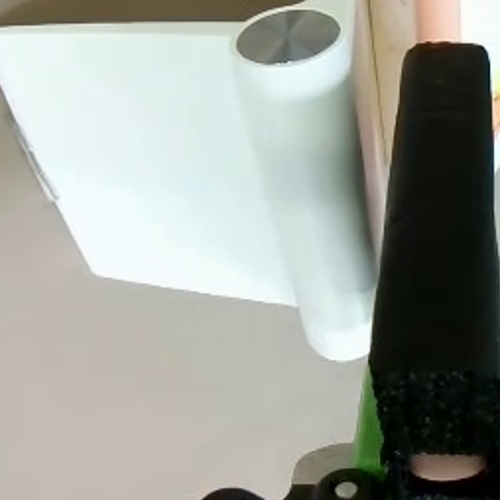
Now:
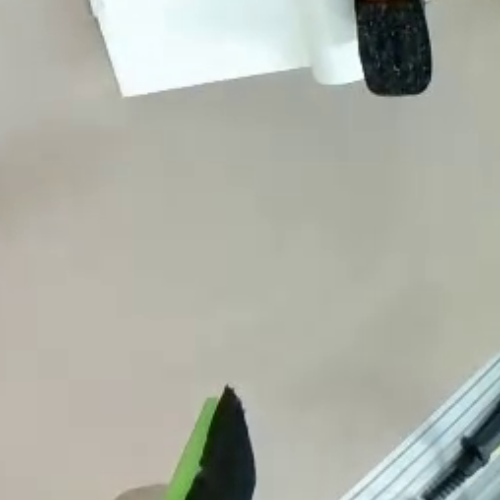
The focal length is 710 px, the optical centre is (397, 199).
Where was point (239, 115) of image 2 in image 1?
hidden
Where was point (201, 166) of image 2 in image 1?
[190, 314]
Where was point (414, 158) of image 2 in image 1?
hidden
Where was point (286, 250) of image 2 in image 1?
[285, 367]
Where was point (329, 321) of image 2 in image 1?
[328, 411]
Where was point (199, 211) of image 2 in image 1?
[187, 352]
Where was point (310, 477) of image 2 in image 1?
out of view
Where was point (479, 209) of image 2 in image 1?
out of view
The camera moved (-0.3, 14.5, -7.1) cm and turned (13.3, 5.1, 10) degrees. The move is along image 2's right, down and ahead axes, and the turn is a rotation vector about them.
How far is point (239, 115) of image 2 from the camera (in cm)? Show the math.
Same point in image 1: hidden, so can't triangulate
Depth ≈ 33.8 cm
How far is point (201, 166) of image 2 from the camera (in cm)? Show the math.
Same point in image 1: (190, 314)
Lens distortion: too large to triangulate
Depth ≈ 33.0 cm
